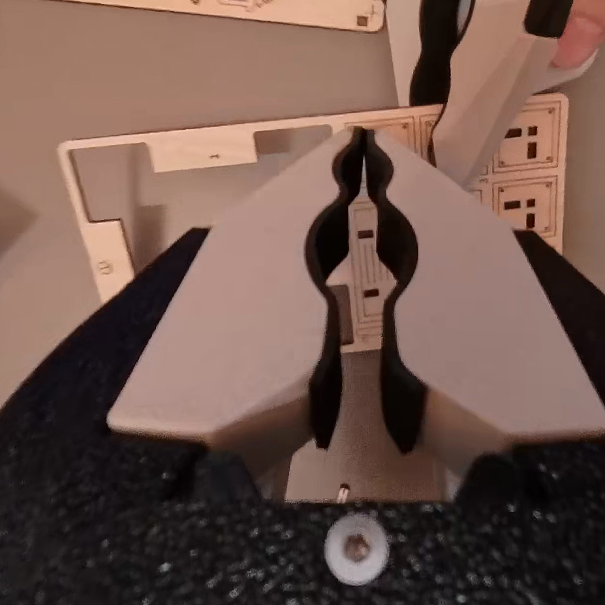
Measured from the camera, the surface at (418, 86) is 6.2 in away.
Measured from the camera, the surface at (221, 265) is 3.6 in away.
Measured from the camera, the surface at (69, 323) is 8.6 in away.
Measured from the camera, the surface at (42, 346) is 8.7 in away.
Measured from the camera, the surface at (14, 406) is 3.0 in away.
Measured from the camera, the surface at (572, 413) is 2.7 in away.
